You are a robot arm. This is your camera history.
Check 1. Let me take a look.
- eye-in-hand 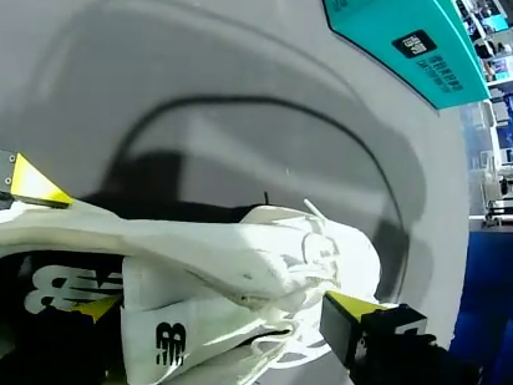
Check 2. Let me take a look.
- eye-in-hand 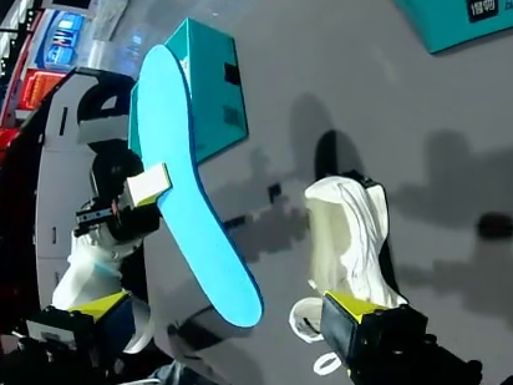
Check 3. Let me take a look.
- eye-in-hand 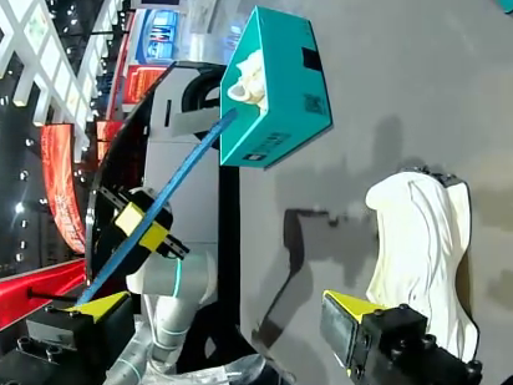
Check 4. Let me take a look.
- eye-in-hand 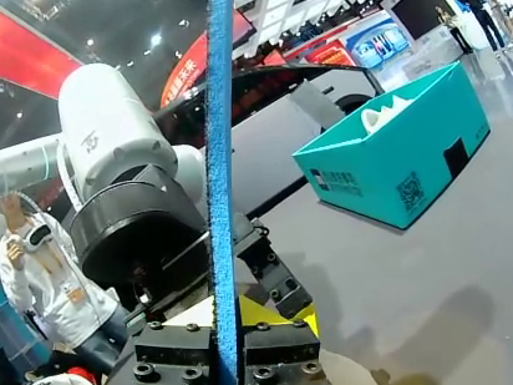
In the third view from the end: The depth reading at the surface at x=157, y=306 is 86.0 centimeters.
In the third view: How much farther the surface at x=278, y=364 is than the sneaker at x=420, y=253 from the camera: 43.5 centimeters.
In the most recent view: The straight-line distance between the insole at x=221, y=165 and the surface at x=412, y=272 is 27.4 centimeters.
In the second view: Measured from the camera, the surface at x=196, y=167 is 18.7 centimeters away.
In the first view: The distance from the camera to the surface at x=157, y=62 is 17.1 centimeters.
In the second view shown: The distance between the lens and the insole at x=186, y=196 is 19.6 centimeters.
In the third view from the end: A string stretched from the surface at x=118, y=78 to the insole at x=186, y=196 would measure 322.9 centimeters.
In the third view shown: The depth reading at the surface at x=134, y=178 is 255.2 centimeters.
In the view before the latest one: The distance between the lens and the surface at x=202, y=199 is 269.9 centimeters.
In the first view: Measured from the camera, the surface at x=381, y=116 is 32.0 centimeters away.
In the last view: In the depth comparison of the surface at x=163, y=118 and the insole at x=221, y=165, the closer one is the insole at x=221, y=165.
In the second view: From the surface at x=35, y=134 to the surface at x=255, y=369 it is 279.5 centimeters.
